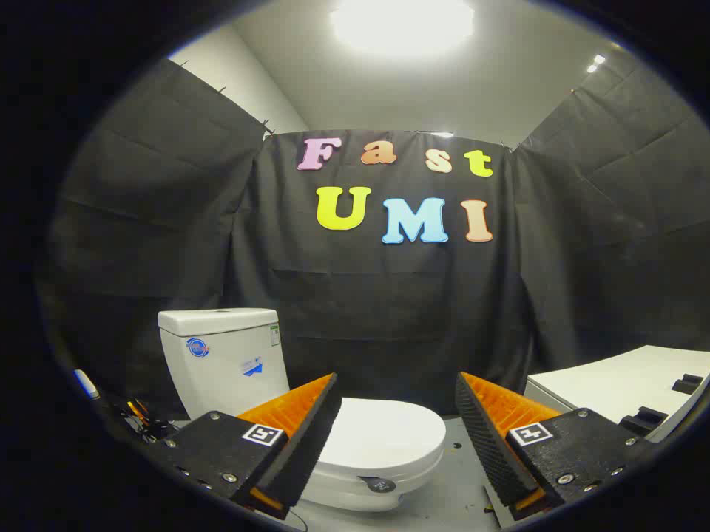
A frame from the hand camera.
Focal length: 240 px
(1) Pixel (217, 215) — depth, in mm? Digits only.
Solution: 1266
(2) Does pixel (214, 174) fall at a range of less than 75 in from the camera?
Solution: Yes.
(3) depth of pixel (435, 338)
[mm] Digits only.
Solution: 1134
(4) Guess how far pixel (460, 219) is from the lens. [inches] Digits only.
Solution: 50.8
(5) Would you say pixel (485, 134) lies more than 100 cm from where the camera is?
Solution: Yes.
